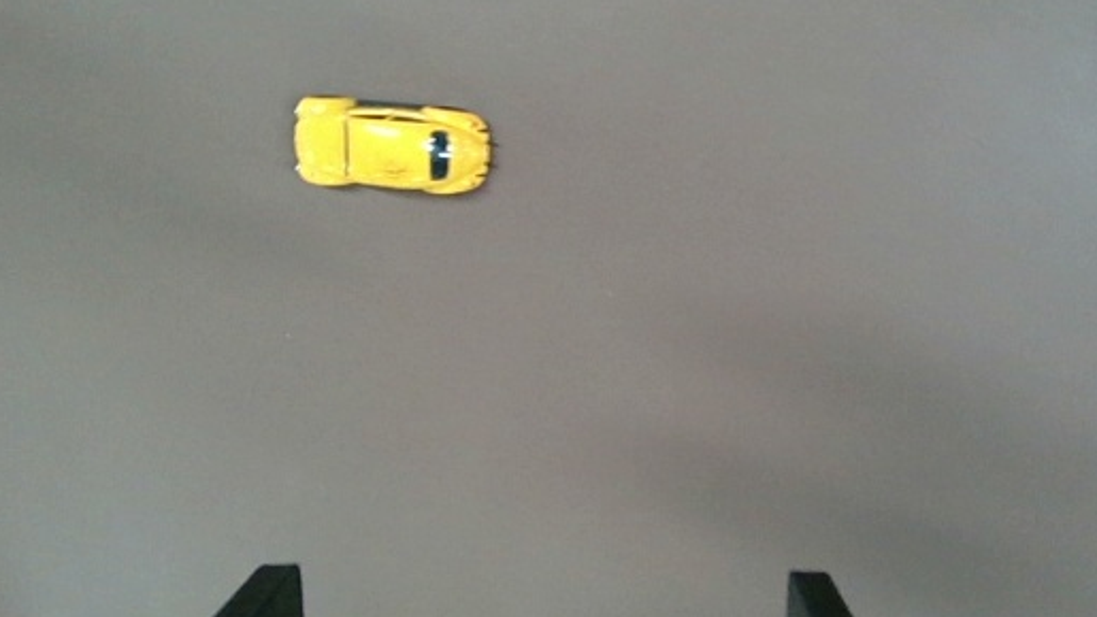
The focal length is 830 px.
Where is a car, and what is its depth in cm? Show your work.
Position in the image: (393, 145)
Edge pixels: (295, 138), (490, 153)
Size in pixels = sqrt((490 - 295)**2 + (153 - 138)**2) = 196 px
Physical size ~ 10.3 cm
Distance from the camera = focal length * physical size / size in pixels = 830 * 10.3 / 196 = 43.6 cm
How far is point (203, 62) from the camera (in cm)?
45.2
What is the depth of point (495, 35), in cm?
43.8
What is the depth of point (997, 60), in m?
0.424
